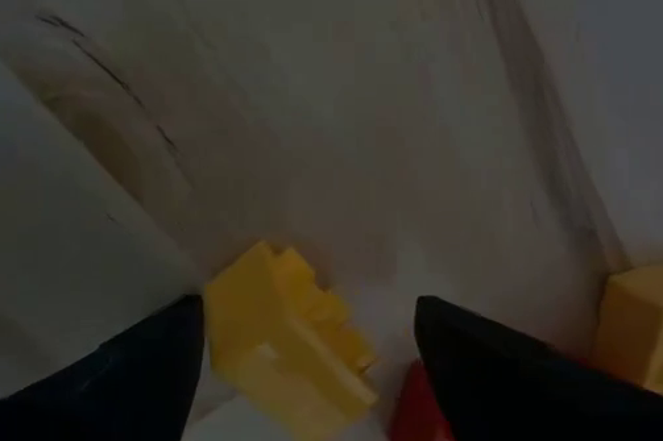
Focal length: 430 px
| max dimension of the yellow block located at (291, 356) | 4.5 cm |
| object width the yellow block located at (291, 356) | 3.1 cm |
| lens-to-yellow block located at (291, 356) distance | 8.6 cm |
